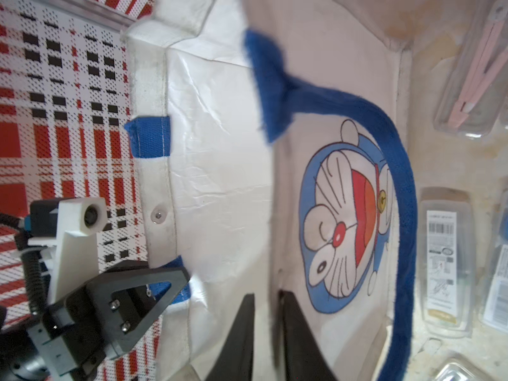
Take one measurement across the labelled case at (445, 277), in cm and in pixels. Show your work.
Real span ~ 15.5 cm
Edges: (445, 336), (447, 189)
Span in pixels = sqrt((447 - 445)**2 + (336 - 189)**2) = 147 px
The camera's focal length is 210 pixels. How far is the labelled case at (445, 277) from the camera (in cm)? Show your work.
Depth = focal length * real span / span in pixels = 210 * 15.5 / 147 = 22.1 cm
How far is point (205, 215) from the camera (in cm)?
23.4
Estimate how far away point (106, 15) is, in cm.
51.4
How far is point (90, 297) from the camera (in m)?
0.19
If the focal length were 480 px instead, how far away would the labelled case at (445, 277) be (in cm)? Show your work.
Depth = focal length * real span / span in pixels = 480 * 15.5 / 147 = 50.6 cm
